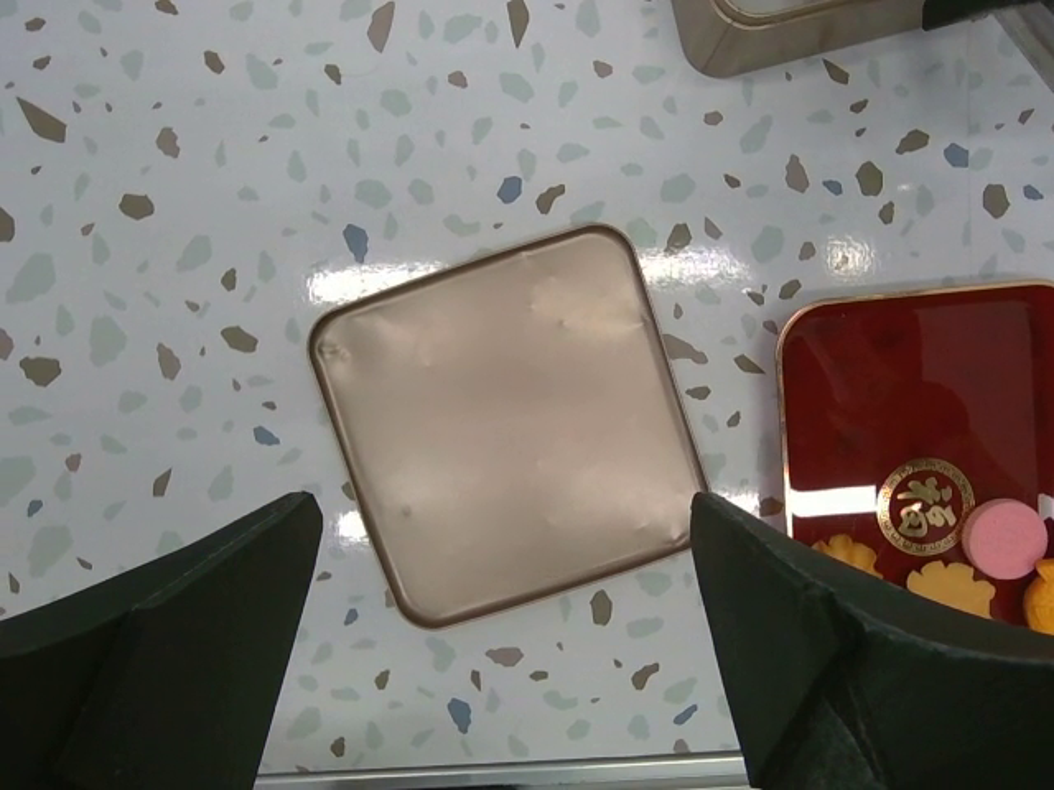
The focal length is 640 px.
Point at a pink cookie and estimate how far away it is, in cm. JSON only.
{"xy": [1005, 530], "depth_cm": 35.1}
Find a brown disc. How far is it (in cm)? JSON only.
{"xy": [926, 506], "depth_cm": 35.7}
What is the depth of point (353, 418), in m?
0.35
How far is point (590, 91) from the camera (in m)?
0.35
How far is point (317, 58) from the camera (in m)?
0.34
